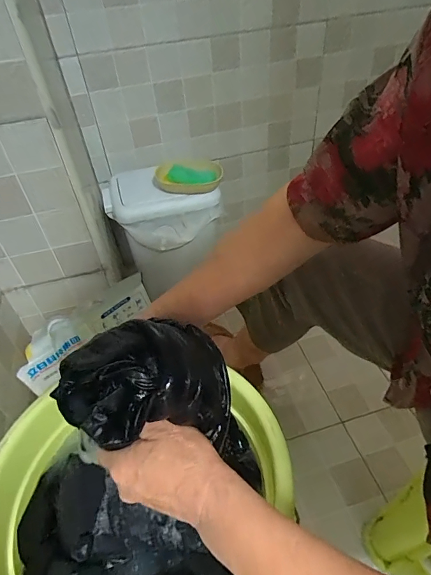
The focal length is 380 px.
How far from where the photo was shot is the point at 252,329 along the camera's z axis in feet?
2.56

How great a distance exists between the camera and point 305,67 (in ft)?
3.27

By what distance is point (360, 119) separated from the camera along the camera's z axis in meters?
0.30

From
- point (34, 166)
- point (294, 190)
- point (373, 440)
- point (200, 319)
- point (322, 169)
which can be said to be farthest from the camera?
point (373, 440)

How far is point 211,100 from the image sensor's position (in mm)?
965

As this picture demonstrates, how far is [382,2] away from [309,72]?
0.28 metres

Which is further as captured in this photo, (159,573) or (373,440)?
(373,440)

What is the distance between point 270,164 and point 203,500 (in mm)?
1027

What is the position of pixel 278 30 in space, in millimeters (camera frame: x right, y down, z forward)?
(157, -635, 917)

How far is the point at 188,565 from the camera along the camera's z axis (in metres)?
0.44

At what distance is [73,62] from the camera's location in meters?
0.87

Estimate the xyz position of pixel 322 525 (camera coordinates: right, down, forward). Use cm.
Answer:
(18.5, 41.2, 66.3)

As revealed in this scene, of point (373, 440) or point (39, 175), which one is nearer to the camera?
point (39, 175)

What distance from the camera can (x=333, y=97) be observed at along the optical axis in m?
1.08

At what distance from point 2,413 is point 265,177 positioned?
917 millimetres

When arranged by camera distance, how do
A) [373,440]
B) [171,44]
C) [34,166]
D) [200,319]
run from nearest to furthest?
[200,319] → [34,166] → [373,440] → [171,44]

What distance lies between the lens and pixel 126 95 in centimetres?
87.3

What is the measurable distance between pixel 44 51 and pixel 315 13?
64.6 cm

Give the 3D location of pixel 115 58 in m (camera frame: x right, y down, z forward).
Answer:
(-0.240, -0.546, 0.890)

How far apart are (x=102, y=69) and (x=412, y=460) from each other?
1.10 meters

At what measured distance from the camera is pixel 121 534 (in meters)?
0.47

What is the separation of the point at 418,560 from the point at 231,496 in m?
0.47

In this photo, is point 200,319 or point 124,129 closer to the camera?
point 200,319
